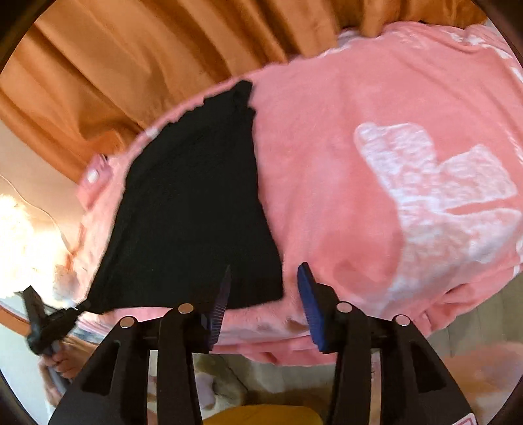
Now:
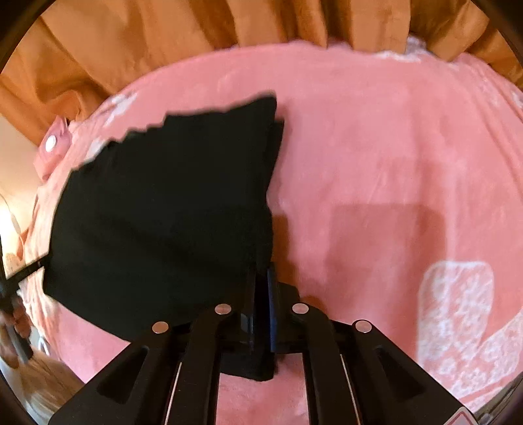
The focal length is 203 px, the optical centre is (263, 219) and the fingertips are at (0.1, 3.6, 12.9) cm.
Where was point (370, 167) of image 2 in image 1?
[312, 114]
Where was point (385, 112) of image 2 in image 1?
[322, 86]
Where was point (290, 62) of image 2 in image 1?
[265, 78]
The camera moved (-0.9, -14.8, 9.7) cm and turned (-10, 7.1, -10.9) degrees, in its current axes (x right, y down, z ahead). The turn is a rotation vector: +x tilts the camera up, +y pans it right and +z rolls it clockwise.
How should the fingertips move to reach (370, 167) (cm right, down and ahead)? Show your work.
Same point in image 1: (312, 114)
Lens distortion: too large to triangulate
Depth ~ 14.1 cm
Right of the camera ~ 8.5 cm
Down from the camera ~ -4.1 cm
Offset = (right, down, depth) - fingertips = (8.5, -4.1, 14.1) - (0.1, 3.6, 12.9) = (8.4, -7.7, 1.2) cm
Between the fingers? no
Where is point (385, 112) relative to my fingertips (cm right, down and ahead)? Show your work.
Same point in image 1: (322, 86)
Lens distortion: too large to triangulate
Depth ~ 15.3 cm
Right of the camera ~ 12.2 cm
Down from the camera ~ -10.6 cm
Offset = (right, down, depth) - fingertips = (12.2, -10.6, 15.3) - (0.1, 3.6, 12.9) = (12.1, -14.2, 2.4) cm
Between the fingers? no
